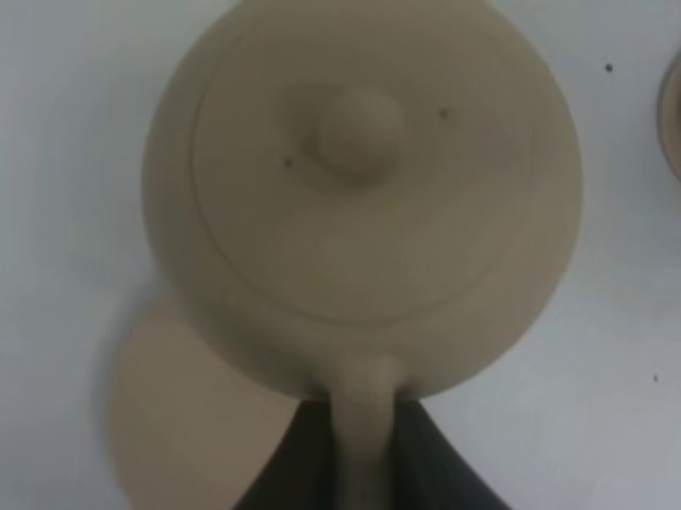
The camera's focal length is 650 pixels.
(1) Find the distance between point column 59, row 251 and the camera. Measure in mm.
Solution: 264 mm
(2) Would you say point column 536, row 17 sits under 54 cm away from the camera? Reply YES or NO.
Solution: YES
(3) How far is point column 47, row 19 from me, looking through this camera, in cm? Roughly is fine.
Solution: 25 cm
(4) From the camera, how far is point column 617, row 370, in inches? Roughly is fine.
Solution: 10 in
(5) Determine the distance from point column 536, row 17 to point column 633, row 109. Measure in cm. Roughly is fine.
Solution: 5 cm
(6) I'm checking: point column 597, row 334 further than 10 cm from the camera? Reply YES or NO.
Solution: YES
